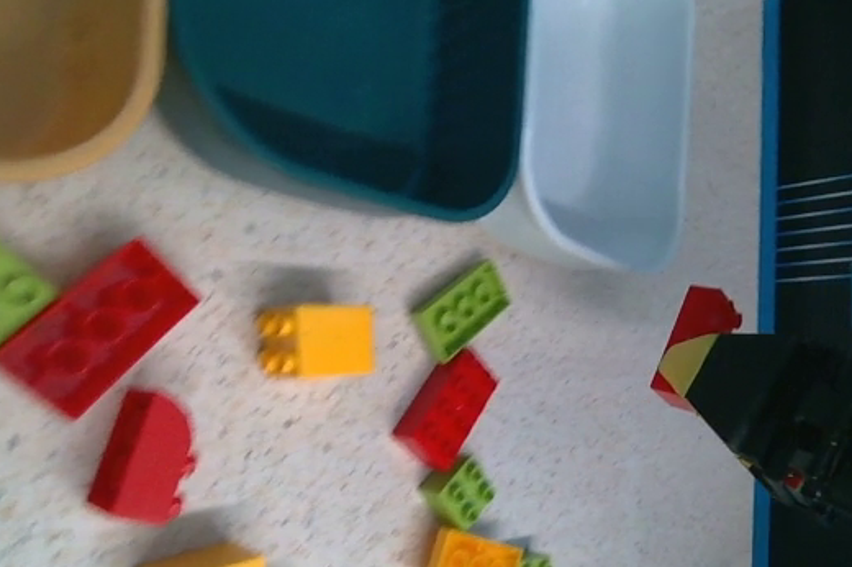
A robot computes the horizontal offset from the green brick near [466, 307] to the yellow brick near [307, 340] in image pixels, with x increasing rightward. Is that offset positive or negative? Negative.
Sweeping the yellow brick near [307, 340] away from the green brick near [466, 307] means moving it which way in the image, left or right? Left.
